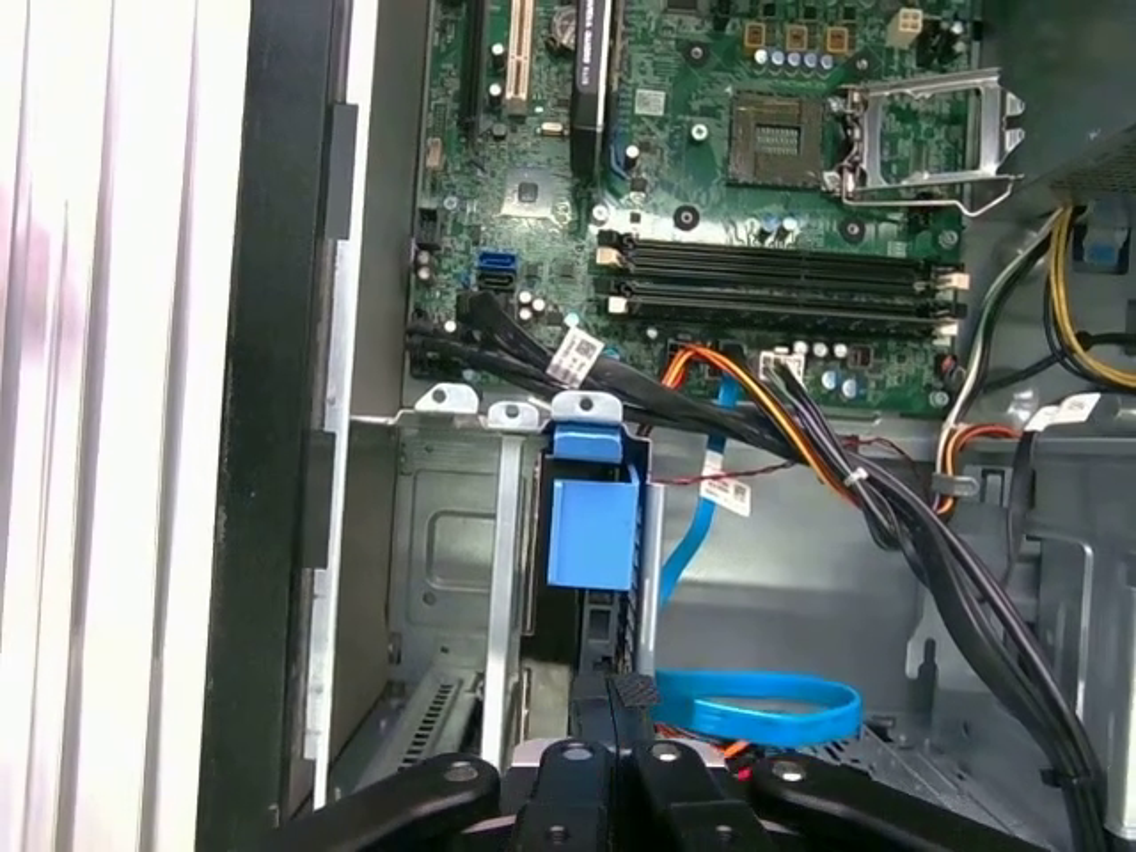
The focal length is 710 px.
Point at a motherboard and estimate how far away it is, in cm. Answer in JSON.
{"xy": [641, 167], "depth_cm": 31.4}
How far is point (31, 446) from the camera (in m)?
0.331
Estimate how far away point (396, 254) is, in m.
0.283
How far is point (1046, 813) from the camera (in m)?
0.245
